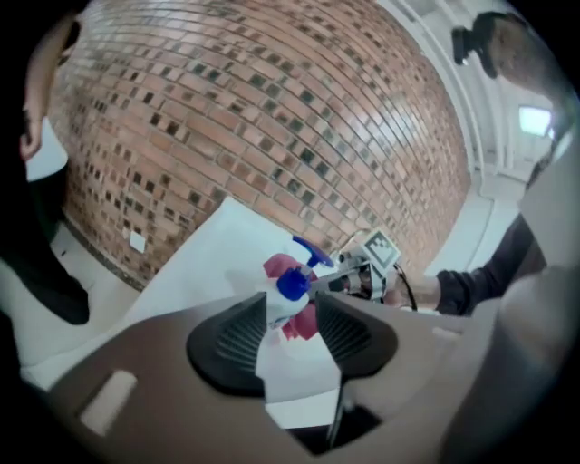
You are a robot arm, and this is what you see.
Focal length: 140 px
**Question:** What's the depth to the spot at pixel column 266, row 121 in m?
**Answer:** 0.397 meters

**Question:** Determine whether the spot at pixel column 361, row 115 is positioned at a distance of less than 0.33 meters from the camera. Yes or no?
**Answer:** no

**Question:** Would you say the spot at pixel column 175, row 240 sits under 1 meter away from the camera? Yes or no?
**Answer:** yes

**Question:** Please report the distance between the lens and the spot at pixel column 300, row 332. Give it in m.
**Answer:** 0.168 meters

